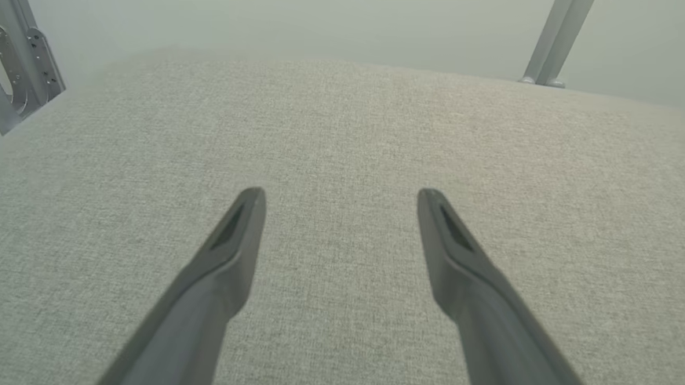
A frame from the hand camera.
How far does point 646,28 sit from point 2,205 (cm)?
90.3
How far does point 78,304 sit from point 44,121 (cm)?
18.8
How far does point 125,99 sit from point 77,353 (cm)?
21.6
